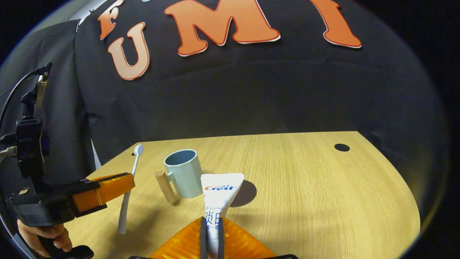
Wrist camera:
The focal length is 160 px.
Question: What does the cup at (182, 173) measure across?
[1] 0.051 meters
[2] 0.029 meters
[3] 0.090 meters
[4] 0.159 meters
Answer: 3

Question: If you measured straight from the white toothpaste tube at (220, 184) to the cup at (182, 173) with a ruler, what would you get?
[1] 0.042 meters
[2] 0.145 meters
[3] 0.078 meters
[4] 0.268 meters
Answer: 2

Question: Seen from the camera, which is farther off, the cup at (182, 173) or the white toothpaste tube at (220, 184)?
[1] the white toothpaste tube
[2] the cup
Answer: 2

